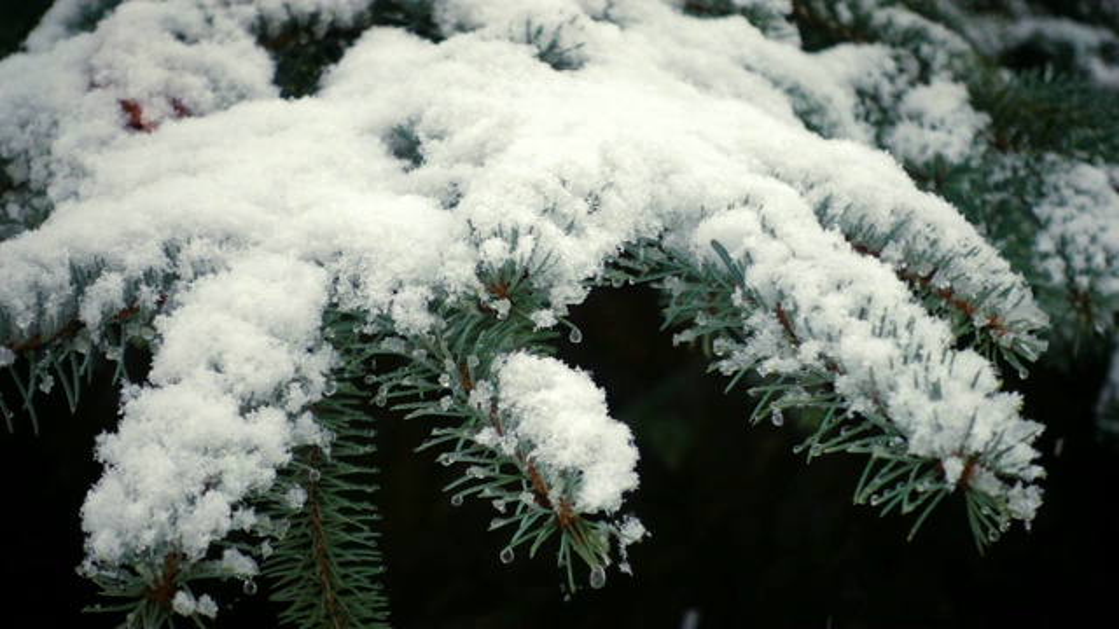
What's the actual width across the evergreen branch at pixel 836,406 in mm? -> 69 mm
